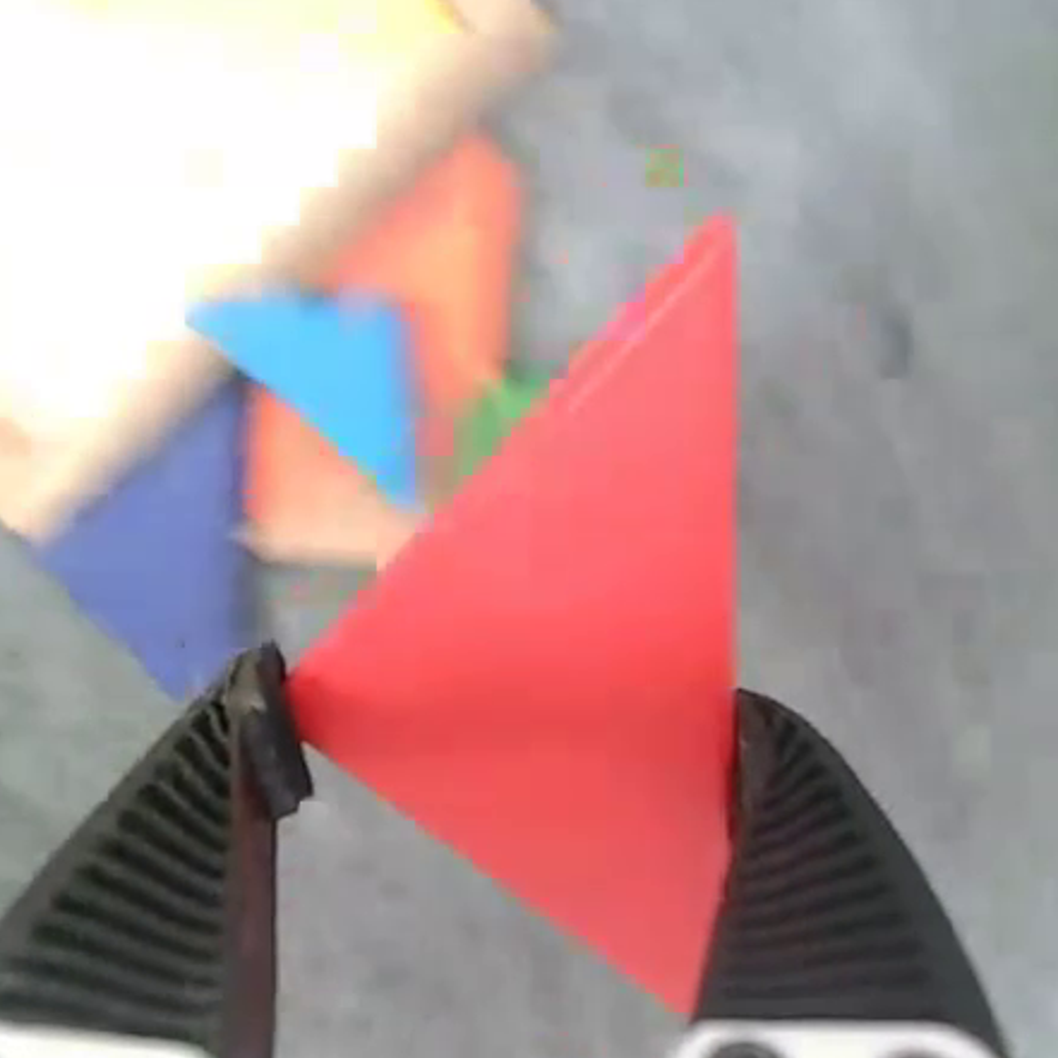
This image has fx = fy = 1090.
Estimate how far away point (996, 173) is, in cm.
19.3
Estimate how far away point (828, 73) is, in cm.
18.5
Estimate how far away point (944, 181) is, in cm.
19.3
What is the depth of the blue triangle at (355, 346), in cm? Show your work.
Physical size ≈ 2.3 cm
Edge pixels: (299, 413), (389, 307)
Size in the image = √((389 − 299)² + (413 − 307)²) = 139 px
Depth = focal length × physical size ÷ size in the image = 1090 × 2.3 ÷ 139 = 18.0 cm
